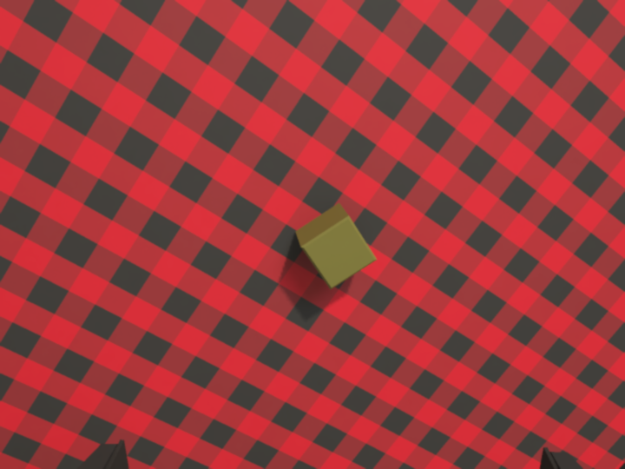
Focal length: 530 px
Q: What lateral correction lines the TCP up with the surface at [585, 189]?
A: 11cm right
Q: In this picture, how far from the camera is the block?
A: Approx. 21cm
Q: Tell me how far into the scene the surface at [528, 422] sits, measured from the camera.
A: Approx. 27cm
Q: How far must you still advance to be level with the surface at [555, 404]?
A: Approx. 14cm
Q: Find how much the block is above or below the end effector axis, per the wrist camera.
A: 1cm up
Q: Which way is the surface at [528, 422] from the gripper, left or right?
A: Right
Q: For pointing straight at the surface at [585, 189], is the needed shift up or down in the camera frame?
A: Up
Q: Given the gripper's current pointing direction, how far ahead of the fingertips is the surface at [585, 189]?
A: Approx. 15cm
